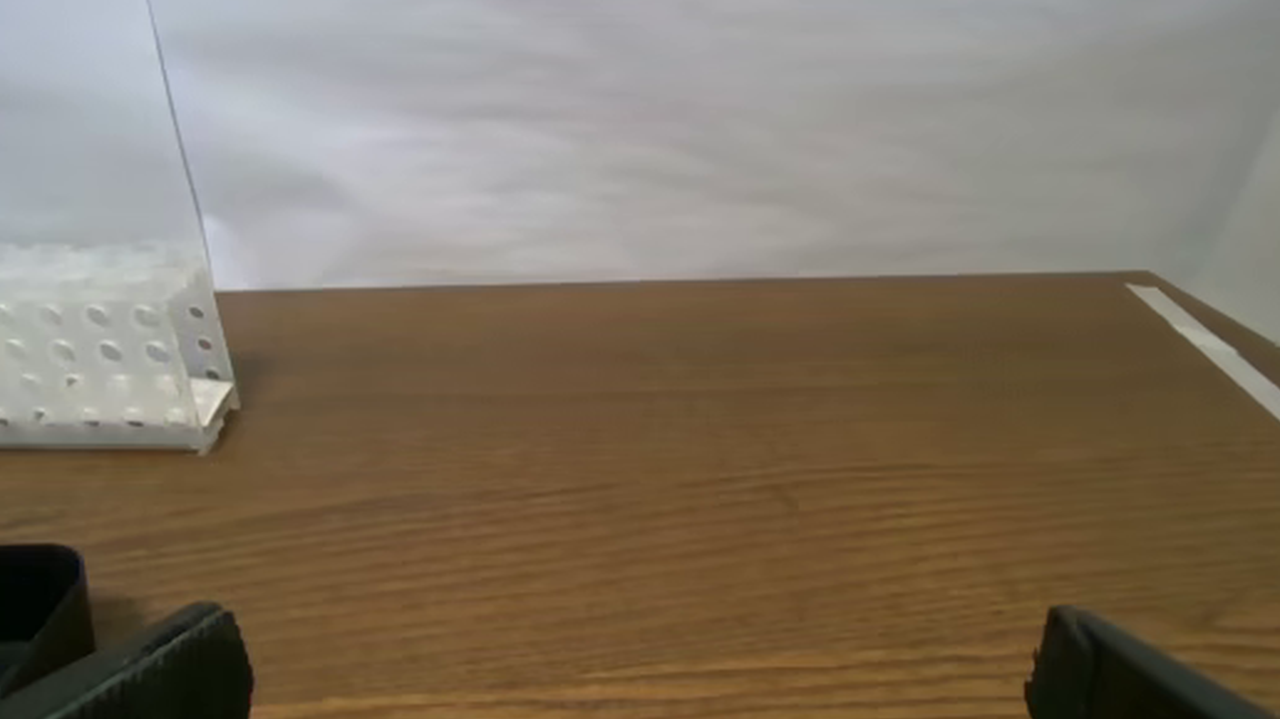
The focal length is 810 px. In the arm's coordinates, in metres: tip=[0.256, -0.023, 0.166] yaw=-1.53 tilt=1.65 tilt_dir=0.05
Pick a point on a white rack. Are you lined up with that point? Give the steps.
White rack: pixel (26, 345)
Where the gripper would land if lowered straight down: below the image
Gap right in the image: about -0.327 m
Gap up in the image: about 0.275 m
Image right, in the arm's axes = (cos(yaw), sin(yaw)) = (cos(-1.53), sin(-1.53)) = (0.041, -0.999)
Image up, in the arm's axes = (-sin(yaw), cos(yaw)) = (0.999, 0.041)
Move = gap right * image right + gap up * image up = -0.327 * (0.041, -0.999) + 0.275 * (0.999, 0.041) = (0.261, 0.338) m
New position = tip + move = (0.256, -0.023) + (0.261, 0.338) = (0.517, 0.315) m
Length of the move = sqrt(0.261^2 + 0.338^2) = 0.427 m
Lined up (within 0.02 m)? 0.427 >= 0.02, so no
